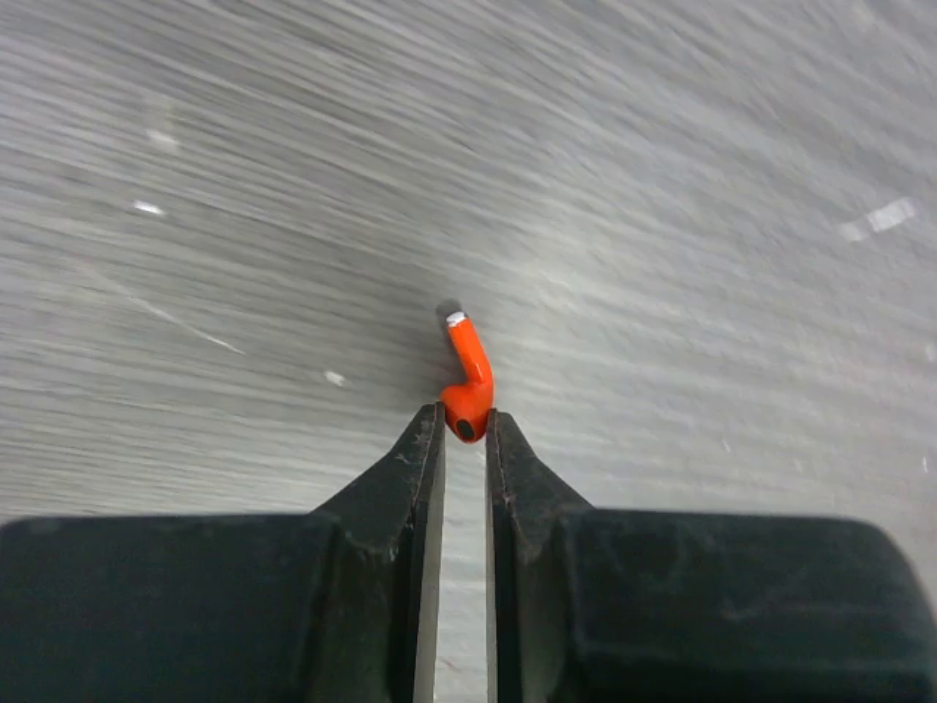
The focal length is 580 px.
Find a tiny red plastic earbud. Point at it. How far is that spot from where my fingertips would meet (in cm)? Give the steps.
Where the fingertips would meet: at (460, 418), depth ≈ 14.9 cm
Tiny red plastic earbud: at (466, 402), depth ≈ 14.8 cm
Forward = object depth − fingertip depth = 14.8 − 14.9 = -0.1 cm
Right of the fingertips ≈ 0.2 cm
Down from the fingertips ≈ -0.4 cm
Distance = √(forward² + right² + down²) = √((-0.1)² + 0.2² + (-0.4)²) = 0.5 cm
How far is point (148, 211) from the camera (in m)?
0.12
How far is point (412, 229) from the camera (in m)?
0.13
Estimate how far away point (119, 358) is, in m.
0.13
